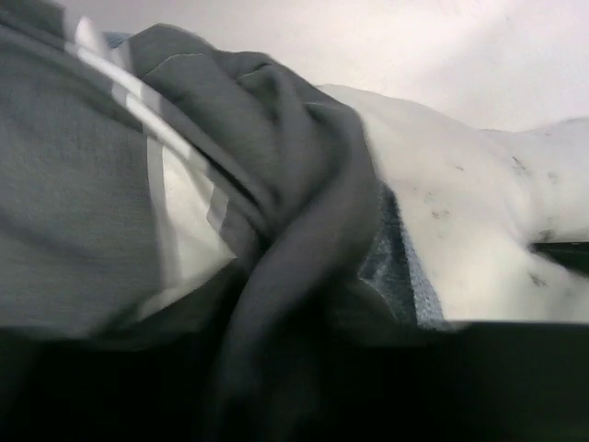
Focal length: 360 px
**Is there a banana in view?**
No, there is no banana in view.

**Is the spot at 93,184 positioned to the left or right of the gripper in this frame?**
left

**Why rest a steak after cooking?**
Resting a steak helps it keep its juices when it is cut.

**How much approach distance remains between the fingertips and the spot at 93,184? Report lengths in cm. Number only.**
0.9

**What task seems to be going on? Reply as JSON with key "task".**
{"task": "handling cloth items"}

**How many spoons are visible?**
There are zero spoons visible.

